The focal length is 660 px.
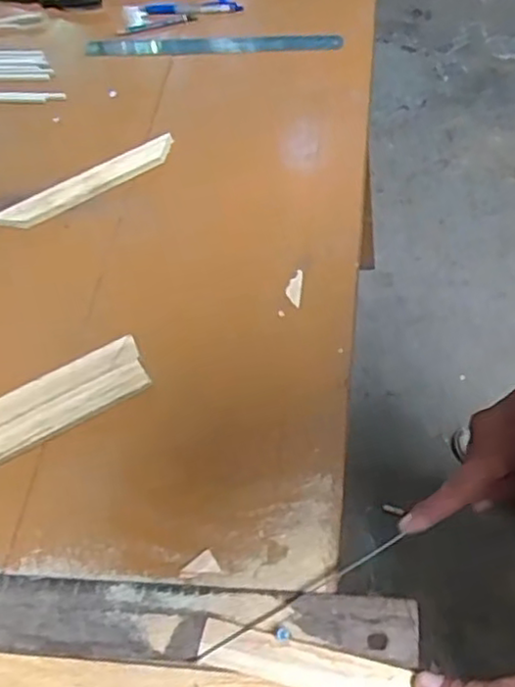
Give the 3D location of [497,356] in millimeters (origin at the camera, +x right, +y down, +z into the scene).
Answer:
(525, 24, 1378)

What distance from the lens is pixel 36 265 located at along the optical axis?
2.239 feet

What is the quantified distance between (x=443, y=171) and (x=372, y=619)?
1.445 m

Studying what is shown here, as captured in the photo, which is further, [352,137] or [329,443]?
[352,137]

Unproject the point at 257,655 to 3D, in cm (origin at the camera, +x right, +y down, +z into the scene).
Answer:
(0.4, 20.5, 46.4)

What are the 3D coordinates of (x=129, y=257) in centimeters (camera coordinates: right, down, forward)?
(-12.2, -9.0, 68.1)

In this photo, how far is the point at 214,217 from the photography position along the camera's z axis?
70.4 cm

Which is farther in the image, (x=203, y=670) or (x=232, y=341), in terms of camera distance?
(x=232, y=341)

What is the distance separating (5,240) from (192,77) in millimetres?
292

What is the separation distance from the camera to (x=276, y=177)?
0.722 m

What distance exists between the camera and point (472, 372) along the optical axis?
1377 millimetres

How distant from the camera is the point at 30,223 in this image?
0.709 m

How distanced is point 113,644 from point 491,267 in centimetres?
127.8

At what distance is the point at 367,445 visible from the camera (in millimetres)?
1341

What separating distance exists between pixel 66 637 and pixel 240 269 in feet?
1.122

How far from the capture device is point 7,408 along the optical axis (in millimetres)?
602

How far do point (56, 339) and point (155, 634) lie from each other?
286mm

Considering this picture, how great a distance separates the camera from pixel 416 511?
1.558ft

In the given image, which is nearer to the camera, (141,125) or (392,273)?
(141,125)

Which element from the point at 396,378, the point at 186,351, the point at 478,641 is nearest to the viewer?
the point at 186,351

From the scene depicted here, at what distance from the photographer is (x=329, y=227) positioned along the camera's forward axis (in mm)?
684

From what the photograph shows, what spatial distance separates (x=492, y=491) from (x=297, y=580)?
0.518ft

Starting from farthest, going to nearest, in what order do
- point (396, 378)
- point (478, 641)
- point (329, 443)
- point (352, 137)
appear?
point (396, 378) > point (478, 641) > point (352, 137) > point (329, 443)
